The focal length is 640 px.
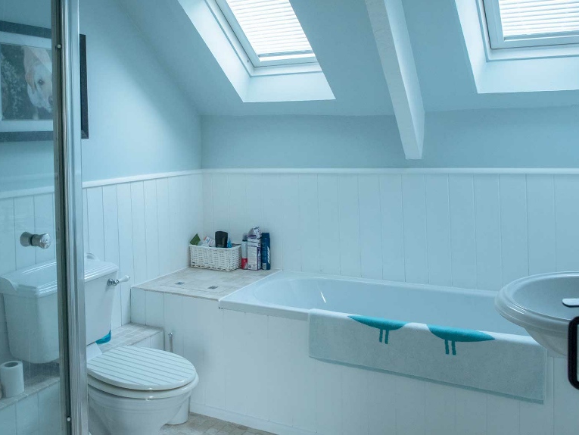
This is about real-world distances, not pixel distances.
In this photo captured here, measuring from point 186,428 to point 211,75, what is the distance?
1817mm

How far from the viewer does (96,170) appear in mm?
3037

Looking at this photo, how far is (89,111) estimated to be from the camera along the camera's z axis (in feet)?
9.80

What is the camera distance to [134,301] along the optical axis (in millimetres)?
3298

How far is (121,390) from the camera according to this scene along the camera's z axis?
2394mm

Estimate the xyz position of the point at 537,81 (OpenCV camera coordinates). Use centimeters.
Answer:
(113, -62, 290)

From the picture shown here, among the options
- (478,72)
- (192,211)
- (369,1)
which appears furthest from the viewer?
(192,211)

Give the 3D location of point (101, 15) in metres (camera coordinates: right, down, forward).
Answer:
(-0.89, -0.96, 3.02)

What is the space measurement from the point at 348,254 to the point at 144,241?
111 centimetres

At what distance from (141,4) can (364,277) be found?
181cm

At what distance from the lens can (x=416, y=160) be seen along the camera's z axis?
3.30 metres

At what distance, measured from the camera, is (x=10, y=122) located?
172cm

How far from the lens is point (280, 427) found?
9.63 ft

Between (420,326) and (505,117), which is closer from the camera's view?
(420,326)

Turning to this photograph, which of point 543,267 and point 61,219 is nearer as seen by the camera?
point 61,219

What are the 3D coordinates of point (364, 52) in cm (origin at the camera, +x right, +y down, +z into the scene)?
(34, -76, 294)

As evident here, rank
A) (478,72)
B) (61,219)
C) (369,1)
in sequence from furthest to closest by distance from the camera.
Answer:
(478,72), (369,1), (61,219)

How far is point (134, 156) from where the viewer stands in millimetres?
3286

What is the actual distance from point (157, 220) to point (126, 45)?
933mm

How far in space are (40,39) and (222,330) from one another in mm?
1673

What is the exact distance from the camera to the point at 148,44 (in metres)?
3.37

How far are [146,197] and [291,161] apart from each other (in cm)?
84
